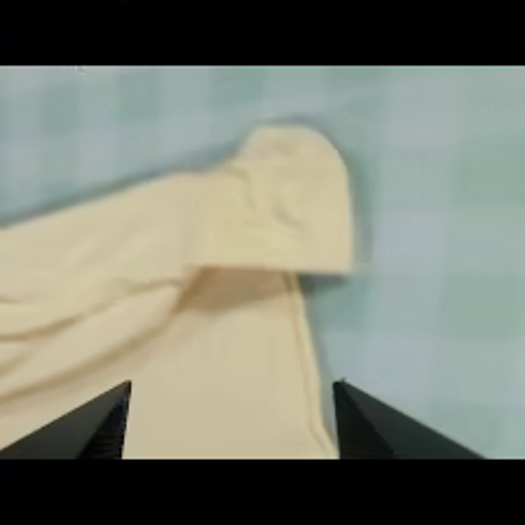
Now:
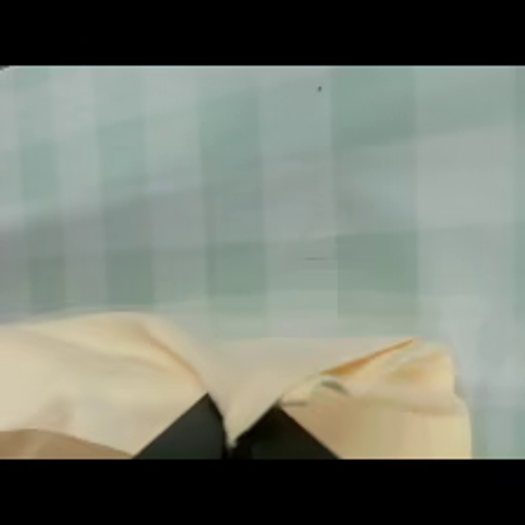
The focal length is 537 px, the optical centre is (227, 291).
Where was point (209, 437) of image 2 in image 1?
on the gripper
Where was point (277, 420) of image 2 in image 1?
on the gripper
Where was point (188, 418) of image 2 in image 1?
on the gripper
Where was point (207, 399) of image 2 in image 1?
on the gripper
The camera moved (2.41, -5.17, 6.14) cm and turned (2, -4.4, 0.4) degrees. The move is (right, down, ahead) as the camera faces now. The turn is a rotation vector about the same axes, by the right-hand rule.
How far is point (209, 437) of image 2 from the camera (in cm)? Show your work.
Match in image 1: it moves with the camera, so can't triangulate
Depth: about 14.4 cm
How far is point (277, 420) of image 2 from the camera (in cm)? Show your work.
Match in image 1: it moves with the camera, so can't triangulate
Depth: about 15.5 cm
